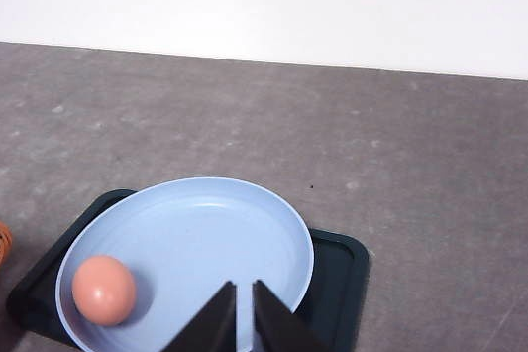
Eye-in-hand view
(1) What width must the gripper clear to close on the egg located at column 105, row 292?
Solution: I'd put it at 0.044m.
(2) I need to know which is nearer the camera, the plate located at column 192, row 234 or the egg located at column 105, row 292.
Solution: That would be the egg.
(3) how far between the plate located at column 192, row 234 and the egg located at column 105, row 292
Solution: I get 0.104m.
